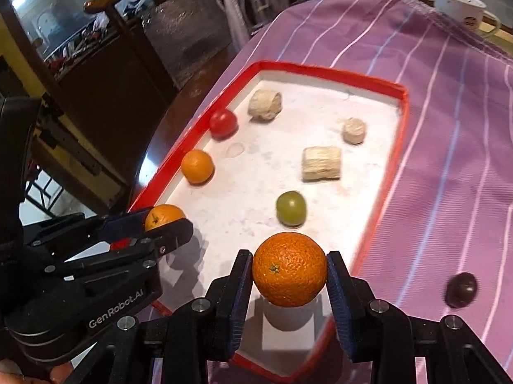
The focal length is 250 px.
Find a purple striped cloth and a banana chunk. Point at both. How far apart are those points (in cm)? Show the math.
Purple striped cloth: pixel (488, 196), depth ≈ 18.5 cm
Banana chunk: pixel (321, 162), depth ≈ 21.2 cm
Gap in the image plane ≈ 16.5 cm
Depth gap = 21.2 - 18.5 = 2.7 cm
Total distance = √(gap in the image plane² + depth gap²) = √(16.5² + 2.7²) = 16.7 cm
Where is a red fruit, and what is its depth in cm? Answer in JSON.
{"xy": [223, 123], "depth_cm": 26.3}
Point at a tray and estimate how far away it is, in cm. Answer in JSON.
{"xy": [229, 211], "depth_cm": 22.6}
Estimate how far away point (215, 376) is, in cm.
15.2
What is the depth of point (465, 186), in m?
0.19
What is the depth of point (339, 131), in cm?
25.5
